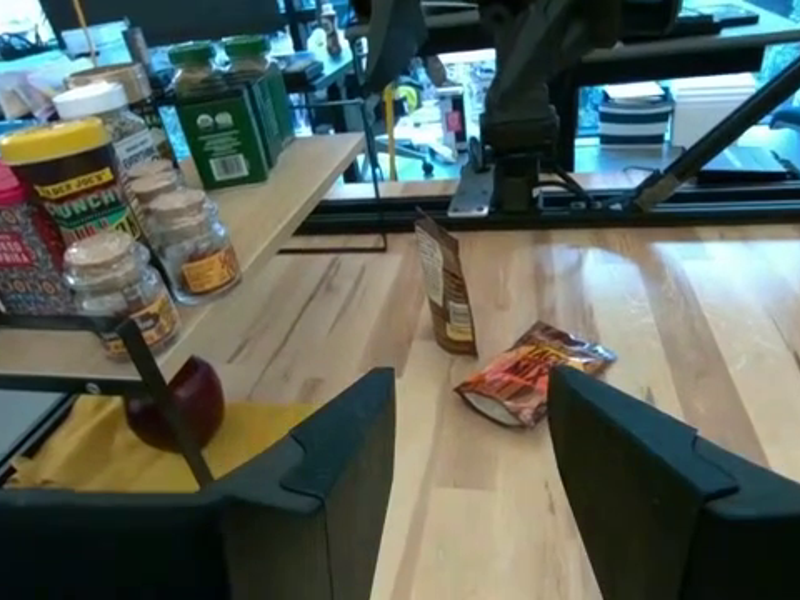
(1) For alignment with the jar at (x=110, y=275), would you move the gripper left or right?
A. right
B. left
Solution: B.
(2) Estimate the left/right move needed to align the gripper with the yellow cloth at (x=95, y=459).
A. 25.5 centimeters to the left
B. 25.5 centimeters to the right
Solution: A.
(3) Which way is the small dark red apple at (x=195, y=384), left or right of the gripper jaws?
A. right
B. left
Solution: B.
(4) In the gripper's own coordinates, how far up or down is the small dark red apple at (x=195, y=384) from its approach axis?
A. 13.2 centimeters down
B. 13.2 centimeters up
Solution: A.
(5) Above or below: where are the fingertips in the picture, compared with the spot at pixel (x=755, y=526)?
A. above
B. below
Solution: A.
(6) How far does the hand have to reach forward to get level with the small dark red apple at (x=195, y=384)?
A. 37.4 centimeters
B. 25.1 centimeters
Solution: B.
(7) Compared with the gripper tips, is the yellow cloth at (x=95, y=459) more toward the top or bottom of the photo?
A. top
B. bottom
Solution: B.
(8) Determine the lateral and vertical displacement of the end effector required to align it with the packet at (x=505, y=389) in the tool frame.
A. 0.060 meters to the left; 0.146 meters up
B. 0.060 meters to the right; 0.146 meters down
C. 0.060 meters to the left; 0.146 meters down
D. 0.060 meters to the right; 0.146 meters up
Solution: B.
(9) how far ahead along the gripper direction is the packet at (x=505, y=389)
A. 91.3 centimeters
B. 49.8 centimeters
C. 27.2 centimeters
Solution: C.
